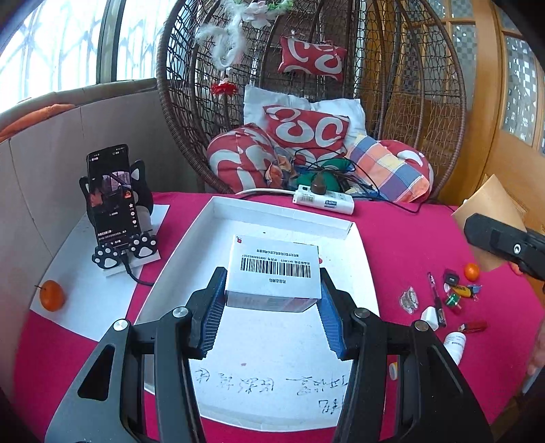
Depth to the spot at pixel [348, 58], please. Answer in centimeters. 72.5
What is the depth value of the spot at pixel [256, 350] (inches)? 7.7
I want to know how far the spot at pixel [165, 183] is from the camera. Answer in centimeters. 73.0
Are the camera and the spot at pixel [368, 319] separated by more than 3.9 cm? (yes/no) Yes
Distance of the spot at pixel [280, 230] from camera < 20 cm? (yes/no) No
